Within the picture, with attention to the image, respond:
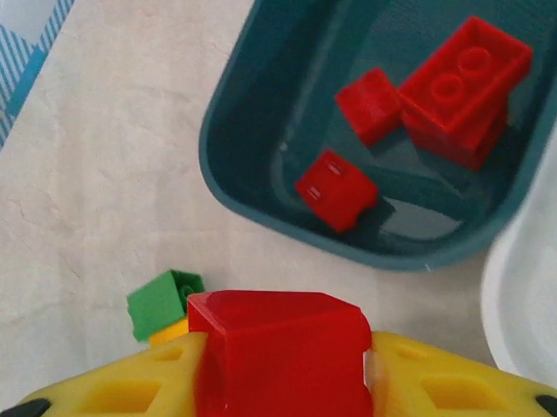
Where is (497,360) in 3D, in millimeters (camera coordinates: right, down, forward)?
(76, 53, 141)

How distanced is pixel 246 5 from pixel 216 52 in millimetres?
46

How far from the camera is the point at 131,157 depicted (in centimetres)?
34.5

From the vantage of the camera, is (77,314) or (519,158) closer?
(519,158)

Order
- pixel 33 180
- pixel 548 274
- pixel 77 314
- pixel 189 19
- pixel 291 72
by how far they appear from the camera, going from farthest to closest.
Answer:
1. pixel 33 180
2. pixel 189 19
3. pixel 77 314
4. pixel 291 72
5. pixel 548 274

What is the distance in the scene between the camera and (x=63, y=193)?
374 mm

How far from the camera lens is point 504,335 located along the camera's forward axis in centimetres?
14.3

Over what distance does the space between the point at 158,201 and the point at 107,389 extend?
0.260m

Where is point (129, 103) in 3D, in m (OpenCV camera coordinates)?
(-0.132, -0.094, 0.364)

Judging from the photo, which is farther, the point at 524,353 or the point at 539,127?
the point at 524,353

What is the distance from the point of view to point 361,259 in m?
0.169

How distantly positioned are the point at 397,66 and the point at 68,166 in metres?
0.303

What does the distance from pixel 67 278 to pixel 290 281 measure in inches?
8.05

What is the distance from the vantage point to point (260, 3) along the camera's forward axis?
0.233 metres

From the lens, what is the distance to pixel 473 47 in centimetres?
17.9

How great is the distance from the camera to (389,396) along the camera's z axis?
7.3 centimetres

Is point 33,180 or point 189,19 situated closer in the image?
point 189,19

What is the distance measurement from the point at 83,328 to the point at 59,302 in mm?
38

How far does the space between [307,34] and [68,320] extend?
284 mm

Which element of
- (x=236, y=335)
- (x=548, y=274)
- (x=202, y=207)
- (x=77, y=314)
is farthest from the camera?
(x=77, y=314)

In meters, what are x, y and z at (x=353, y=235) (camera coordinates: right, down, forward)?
(0.043, 0.015, 0.235)

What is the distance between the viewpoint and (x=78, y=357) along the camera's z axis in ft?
1.034

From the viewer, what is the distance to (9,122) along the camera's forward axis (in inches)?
19.33
